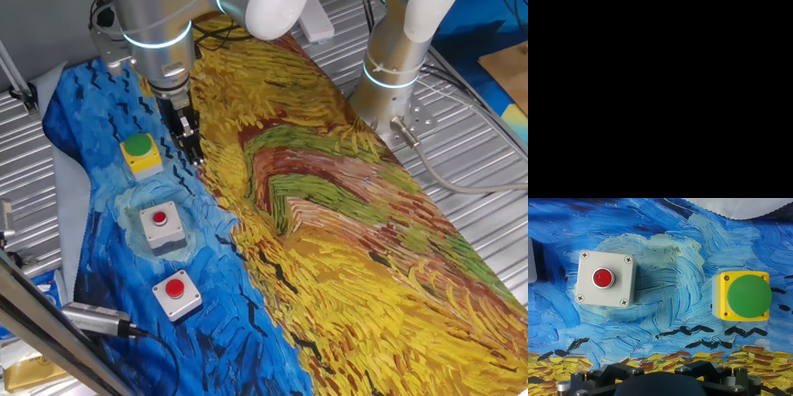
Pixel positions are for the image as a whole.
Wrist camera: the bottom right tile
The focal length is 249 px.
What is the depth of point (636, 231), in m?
0.422
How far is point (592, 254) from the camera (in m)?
0.341
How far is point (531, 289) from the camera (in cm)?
42.0
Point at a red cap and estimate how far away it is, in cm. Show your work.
Pixel: (605, 279)
Endpoints: (592, 277), (613, 277)
Size in the image = 613 - 592 = 21 px
True size ≈ 2.7 cm
Depth = focal length · true size / size in the image = 249 · 2.7 / 21 = 32.0 cm
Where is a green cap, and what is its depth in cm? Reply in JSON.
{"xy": [748, 295], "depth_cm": 34.2}
